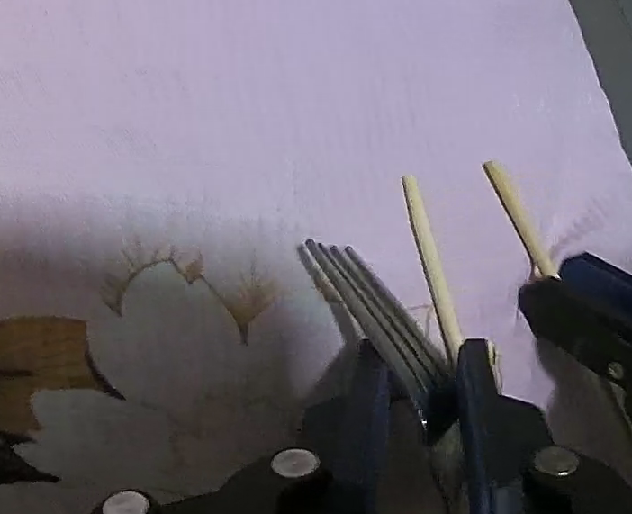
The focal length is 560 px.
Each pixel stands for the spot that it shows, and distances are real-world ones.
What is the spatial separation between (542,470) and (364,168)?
92mm

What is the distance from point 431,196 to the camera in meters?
0.15

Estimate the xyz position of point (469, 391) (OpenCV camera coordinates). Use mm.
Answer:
(29, 26, 103)

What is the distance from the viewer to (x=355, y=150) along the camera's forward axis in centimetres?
14.5

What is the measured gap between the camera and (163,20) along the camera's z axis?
12.9 cm

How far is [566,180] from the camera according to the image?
7.36 inches

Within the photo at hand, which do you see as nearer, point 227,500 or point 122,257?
point 227,500

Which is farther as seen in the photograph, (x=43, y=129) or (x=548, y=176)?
(x=548, y=176)

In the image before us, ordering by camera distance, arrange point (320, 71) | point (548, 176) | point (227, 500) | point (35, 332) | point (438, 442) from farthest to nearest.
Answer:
point (548, 176)
point (320, 71)
point (438, 442)
point (35, 332)
point (227, 500)

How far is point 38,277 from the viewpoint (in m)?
0.10

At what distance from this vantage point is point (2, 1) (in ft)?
0.36

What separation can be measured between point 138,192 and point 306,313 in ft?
0.15

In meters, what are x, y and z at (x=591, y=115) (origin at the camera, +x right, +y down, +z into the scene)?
(0.117, -0.060, 0.210)

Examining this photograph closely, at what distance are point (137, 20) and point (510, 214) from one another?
0.12 m

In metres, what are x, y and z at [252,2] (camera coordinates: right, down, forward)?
(-0.020, -0.070, 0.143)

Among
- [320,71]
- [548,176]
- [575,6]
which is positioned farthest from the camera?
[575,6]

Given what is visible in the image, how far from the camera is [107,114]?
0.382ft

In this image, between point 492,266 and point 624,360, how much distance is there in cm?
4.8

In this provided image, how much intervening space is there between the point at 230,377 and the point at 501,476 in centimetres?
5.9

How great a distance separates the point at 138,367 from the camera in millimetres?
105

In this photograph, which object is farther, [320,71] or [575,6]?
[575,6]

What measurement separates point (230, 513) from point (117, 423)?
0.126 feet

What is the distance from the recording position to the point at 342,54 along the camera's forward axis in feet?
0.50
